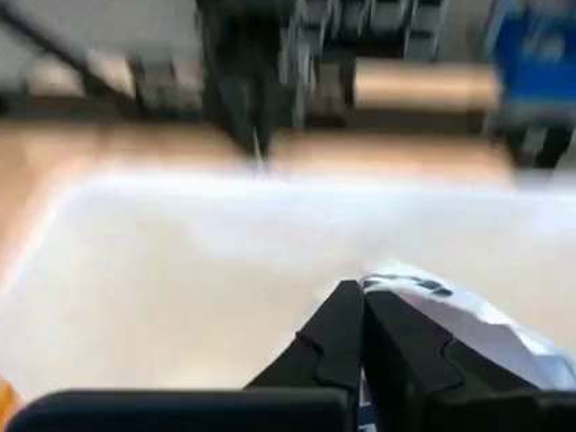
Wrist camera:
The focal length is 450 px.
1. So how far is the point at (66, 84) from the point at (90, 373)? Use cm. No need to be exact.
~55 centimeters
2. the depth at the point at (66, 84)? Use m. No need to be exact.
It's 0.68 meters away.
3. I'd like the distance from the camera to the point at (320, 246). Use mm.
Around 273 millimeters.
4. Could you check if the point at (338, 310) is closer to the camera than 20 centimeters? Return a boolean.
True
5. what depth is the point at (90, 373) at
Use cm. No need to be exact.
Looks like 26 centimeters.
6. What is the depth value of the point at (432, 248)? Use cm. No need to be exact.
27 centimeters, roughly.
